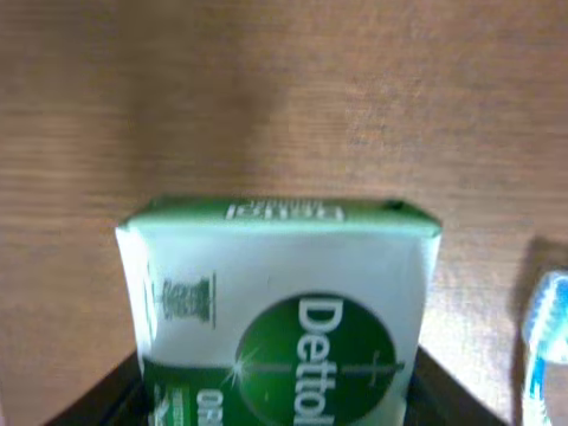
Input: Depth of pixel (465, 312) from the viewer? A rough figure will do.
Output: approx. 177 mm
Input: Give the depth of pixel (301, 193) relative to the camera. A rough figure will do.
Output: approx. 163 mm
Input: What's the depth of pixel (14, 128) in this frame? A rough figure will do.
Output: approx. 157 mm
Input: How far away from the viewer does pixel (412, 91) sit? A rough figure will do.
Output: approx. 153 mm
Input: How far away does pixel (167, 322) sit from the point where this was shot? A rough figure will do.
Output: approx. 65 mm
Input: Guess how far pixel (524, 89) is from the lens. A rough figure will do.
Output: approx. 153 mm
